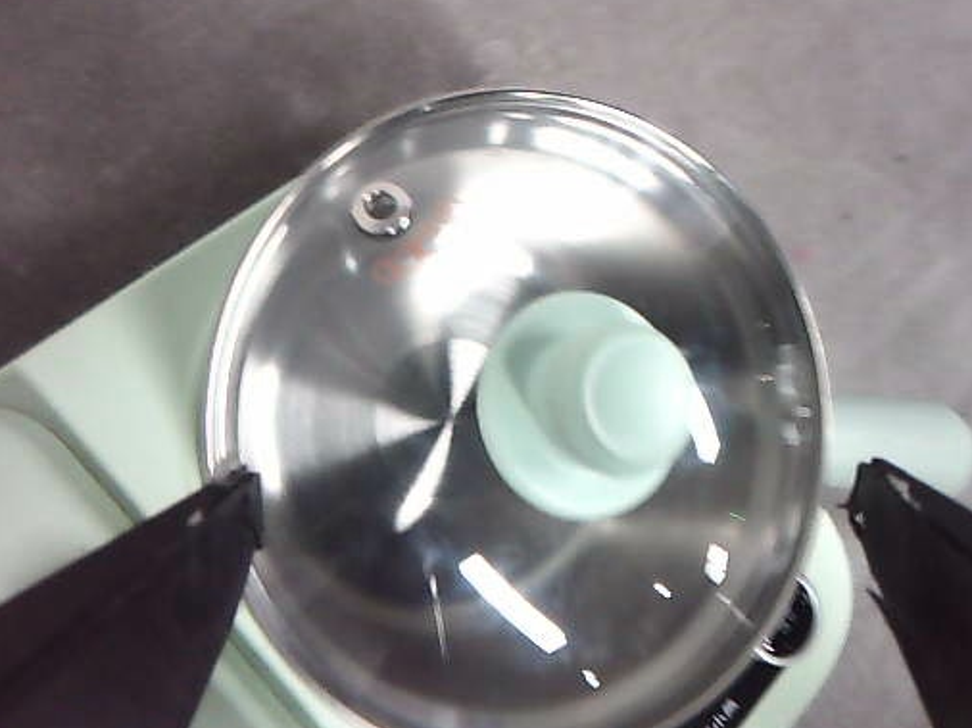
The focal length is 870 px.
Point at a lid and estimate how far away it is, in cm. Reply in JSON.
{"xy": [517, 415], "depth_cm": 18.3}
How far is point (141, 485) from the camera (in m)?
0.25
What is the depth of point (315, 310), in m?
0.19
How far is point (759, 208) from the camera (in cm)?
42.2
